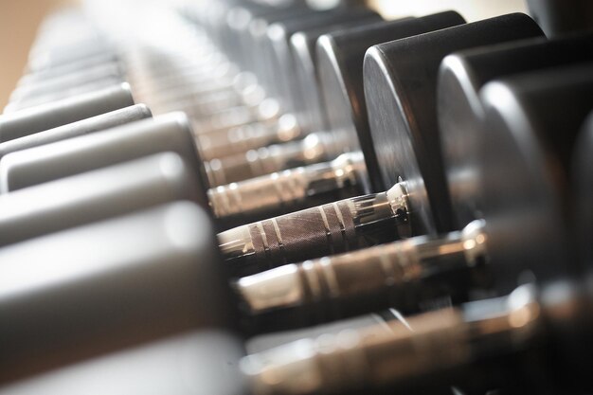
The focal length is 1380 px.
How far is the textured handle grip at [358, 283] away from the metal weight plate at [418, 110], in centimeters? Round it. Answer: 15 cm.
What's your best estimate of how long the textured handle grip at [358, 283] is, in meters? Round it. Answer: 0.12 m.
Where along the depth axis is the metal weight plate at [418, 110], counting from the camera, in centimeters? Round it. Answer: 82 cm.
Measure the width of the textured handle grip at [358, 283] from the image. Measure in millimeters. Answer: 31 mm.
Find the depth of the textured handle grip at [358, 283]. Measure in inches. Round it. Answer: 28 in.
